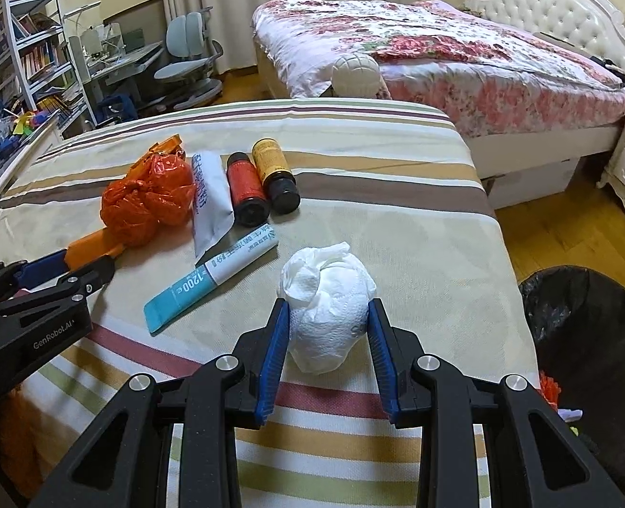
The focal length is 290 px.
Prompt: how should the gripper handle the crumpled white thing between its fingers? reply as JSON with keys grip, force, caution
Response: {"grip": "close both fingers evenly on its left and right sides", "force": "light", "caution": "it looks soft and crumpled, so avoid squashing or tearing it"}

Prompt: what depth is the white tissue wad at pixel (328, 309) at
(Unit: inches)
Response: Roughly 4.6 in

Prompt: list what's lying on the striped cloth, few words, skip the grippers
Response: tied orange-red plastic bag, white packet, two dark-capped bottles, blue-and-white stick packet, crumpled white wad

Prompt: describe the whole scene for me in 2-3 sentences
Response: A black gripper with blue finger pads reaches over a table with a striped cloth, with a crumpled white wad between its fingers and a second gripper at the left edge. Small bottles, packets and a tied orange-red bag sit further back on the table, and a black-lined bin stands to the right. Behind it is a bedroom with a floral-covered bed, a desk, an office chair and shelves.

